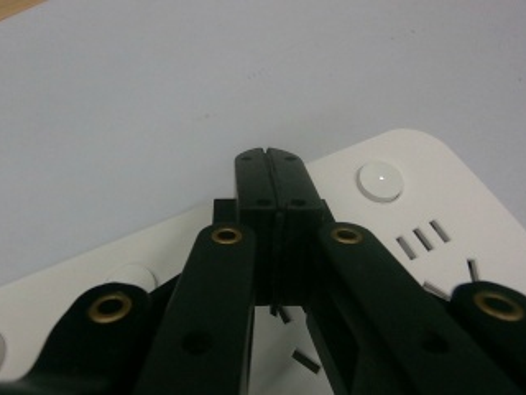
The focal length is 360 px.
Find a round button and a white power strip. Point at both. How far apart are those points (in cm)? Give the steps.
Round button: at (380, 180), depth ≈ 11.8 cm
White power strip: at (418, 214), depth ≈ 11.4 cm
Offset in the image plane ≈ 1.5 cm
Depth offset = 11.8 − 11.4 = 0.4 cm
Total distance = √(offset in the image plane² + depth offset²) = √(1.5² + 0.4²) = 1.6 cm
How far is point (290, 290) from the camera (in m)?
0.086
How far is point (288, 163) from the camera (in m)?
0.104
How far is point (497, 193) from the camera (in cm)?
15.5
